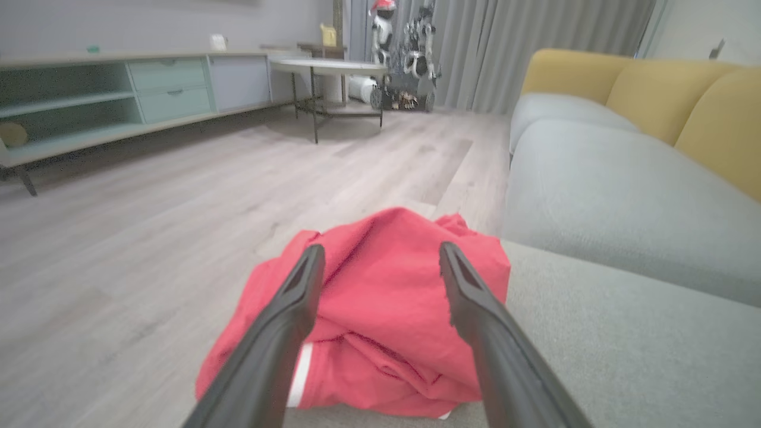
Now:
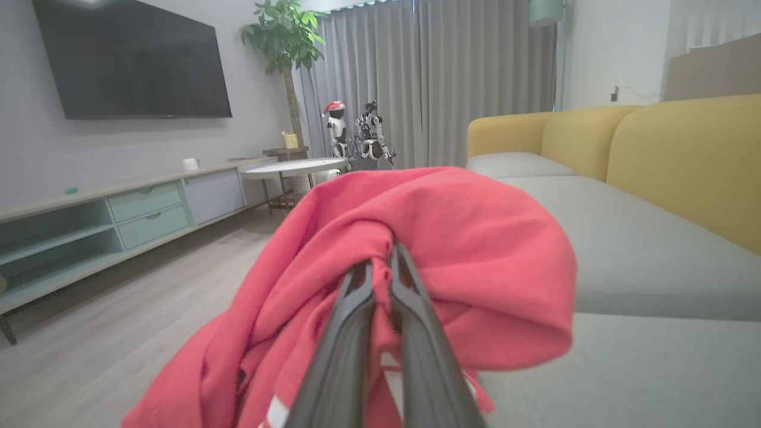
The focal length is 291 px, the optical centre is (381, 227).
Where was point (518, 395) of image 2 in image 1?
[538, 339]
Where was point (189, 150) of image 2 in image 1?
[218, 26]
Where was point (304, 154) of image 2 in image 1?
[341, 55]
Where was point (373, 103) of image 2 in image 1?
[429, 8]
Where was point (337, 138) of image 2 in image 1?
[381, 44]
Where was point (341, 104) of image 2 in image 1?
[392, 4]
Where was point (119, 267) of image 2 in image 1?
[140, 141]
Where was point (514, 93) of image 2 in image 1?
[596, 25]
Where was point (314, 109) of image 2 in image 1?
[360, 3]
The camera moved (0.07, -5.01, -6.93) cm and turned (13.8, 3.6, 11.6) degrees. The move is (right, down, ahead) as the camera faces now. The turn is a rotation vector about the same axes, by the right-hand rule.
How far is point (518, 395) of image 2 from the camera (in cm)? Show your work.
Match in image 1: (538, 339)
Lens distortion: small
With the camera's turn undone = (538, 339) rotated by (-13.8, -3.6, -11.6) degrees = (560, 386)
Disparity in x = 560 - 518 = 42 px
Pixels from centre = 560 - 381 = 179 px
Depth = (focal length * move right - pixels from centre * move ahead) / disparity = (291 * 0.07 - 179 * (-6.93)) / 42 = (20.37 - (-1240.47)) / 42 = 1260.84 / 42 = 30.0 cm
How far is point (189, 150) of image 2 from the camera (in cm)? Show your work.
Match in image 1: (218, 26)
Lens distortion: small
With the camera's turn undone = (218, 26) rotated by (-13.8, -3.6, -11.6) degrees = (185, 144)
Disparity in y = 144 - 150 = -6 px, too small to triangulate
Depth ≈ 225.2 cm
